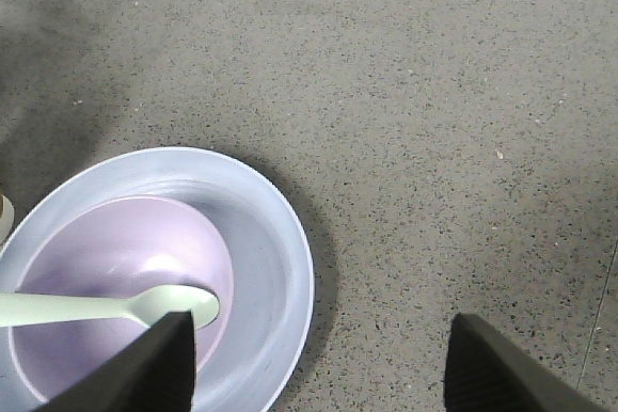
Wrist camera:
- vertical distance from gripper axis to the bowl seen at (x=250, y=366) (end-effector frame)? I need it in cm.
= 13.4 down
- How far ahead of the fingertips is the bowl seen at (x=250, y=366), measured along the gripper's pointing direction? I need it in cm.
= 17.7
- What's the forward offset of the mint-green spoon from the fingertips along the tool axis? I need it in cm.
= 16.6
